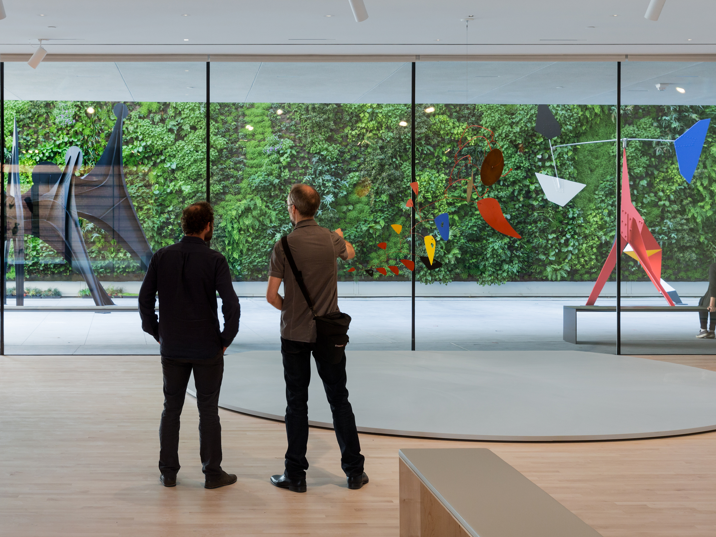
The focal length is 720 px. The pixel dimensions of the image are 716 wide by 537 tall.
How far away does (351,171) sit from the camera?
8.03 meters

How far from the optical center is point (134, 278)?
26.4 ft

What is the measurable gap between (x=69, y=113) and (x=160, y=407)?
13.1ft

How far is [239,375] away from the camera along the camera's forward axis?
641 cm

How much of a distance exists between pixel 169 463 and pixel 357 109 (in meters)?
5.22

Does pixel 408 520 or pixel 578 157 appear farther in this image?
pixel 578 157

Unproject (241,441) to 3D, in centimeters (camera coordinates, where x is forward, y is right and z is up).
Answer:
(455, -74, -109)

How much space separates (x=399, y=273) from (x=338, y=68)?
237cm

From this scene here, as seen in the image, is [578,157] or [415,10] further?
[578,157]

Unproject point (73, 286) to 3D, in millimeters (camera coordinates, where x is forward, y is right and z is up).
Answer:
(7905, -3118, -193)

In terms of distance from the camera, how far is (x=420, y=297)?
8103 mm

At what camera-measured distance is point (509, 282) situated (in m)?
8.08

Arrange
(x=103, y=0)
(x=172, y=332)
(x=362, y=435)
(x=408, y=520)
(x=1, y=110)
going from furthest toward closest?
(x=1, y=110) > (x=103, y=0) > (x=362, y=435) > (x=172, y=332) > (x=408, y=520)

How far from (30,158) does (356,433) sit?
585 cm

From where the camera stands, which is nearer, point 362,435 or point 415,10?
point 362,435

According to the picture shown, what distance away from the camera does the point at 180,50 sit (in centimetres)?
768

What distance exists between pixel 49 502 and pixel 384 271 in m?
5.01

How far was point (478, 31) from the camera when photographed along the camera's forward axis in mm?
6927

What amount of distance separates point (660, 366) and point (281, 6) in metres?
4.83

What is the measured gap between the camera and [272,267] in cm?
362

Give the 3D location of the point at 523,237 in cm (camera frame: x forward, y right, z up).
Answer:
(804, 185, 35)

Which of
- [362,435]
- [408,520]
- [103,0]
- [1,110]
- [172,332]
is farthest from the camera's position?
[1,110]

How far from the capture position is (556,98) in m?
8.12
